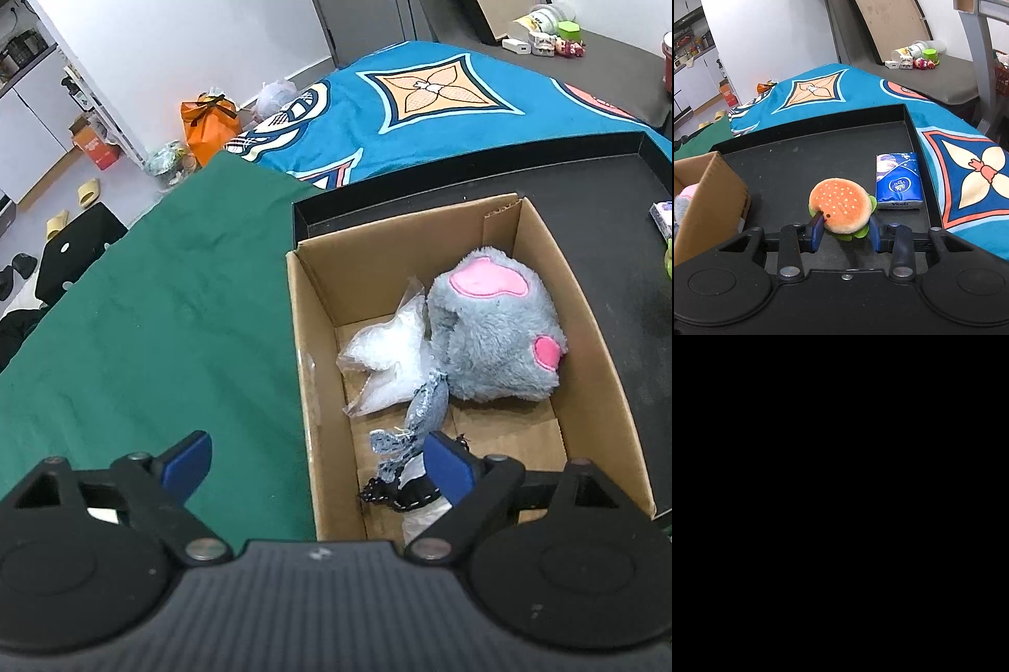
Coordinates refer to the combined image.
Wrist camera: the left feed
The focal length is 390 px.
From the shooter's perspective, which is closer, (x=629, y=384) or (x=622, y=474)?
(x=622, y=474)

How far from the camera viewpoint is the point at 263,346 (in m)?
0.335

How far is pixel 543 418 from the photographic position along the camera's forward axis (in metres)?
0.231

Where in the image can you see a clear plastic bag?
(388, 357)

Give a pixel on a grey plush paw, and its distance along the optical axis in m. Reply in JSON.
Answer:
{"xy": [496, 330], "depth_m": 0.191}

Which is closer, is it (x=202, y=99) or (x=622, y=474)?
(x=622, y=474)

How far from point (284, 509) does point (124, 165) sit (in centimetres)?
187.6

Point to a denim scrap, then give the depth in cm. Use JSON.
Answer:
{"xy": [420, 413], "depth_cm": 20.1}

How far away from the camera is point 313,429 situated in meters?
0.177

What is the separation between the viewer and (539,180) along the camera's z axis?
32.9 centimetres

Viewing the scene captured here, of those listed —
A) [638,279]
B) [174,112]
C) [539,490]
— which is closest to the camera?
[539,490]

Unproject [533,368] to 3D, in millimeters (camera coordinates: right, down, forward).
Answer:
(107, 17, 189)

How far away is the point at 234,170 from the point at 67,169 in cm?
223.0

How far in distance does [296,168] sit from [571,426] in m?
0.397

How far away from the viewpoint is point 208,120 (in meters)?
1.109

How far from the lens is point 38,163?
1714 millimetres

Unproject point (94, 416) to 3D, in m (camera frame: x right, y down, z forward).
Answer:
(-0.260, 0.086, 0.353)

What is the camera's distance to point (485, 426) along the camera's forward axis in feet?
0.794

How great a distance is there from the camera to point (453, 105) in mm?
422

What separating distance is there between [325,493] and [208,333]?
9.30 inches
